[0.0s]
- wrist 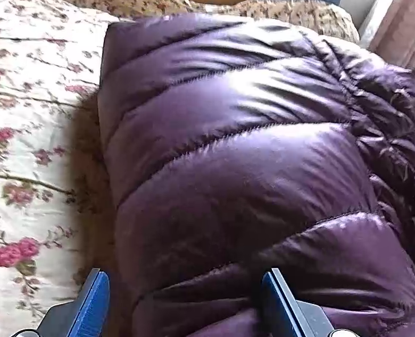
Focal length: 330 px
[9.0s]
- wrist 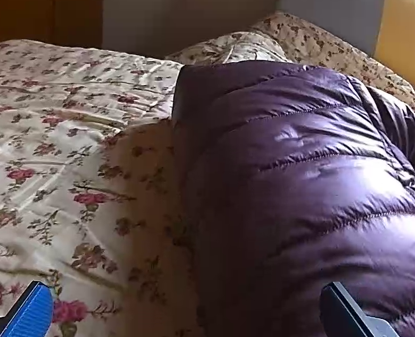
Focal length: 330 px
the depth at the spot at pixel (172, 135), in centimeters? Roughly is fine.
34

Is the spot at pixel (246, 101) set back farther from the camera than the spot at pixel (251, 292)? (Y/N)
Y

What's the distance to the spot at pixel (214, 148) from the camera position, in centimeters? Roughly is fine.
23

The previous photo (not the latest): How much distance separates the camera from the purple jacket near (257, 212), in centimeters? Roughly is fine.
13

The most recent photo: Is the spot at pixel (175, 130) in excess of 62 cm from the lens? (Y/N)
N

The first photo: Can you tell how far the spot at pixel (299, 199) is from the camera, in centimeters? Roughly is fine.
13

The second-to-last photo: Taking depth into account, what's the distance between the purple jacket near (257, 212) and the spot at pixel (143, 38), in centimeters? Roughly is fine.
17

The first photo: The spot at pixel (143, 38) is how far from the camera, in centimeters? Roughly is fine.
23

